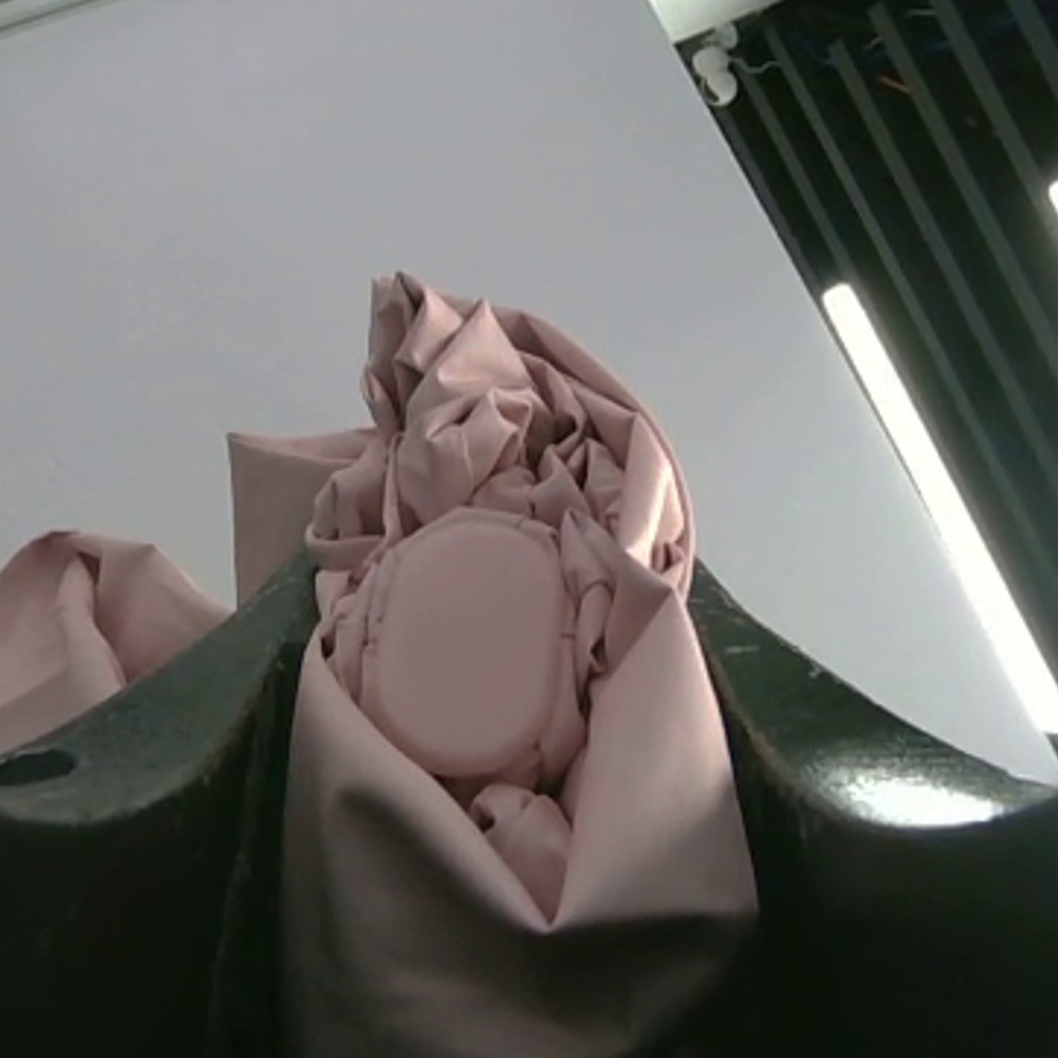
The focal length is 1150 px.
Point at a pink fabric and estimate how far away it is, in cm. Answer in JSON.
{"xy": [518, 889], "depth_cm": 8.1}
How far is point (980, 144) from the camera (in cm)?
219.4
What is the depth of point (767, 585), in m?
0.891
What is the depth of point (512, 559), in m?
0.101
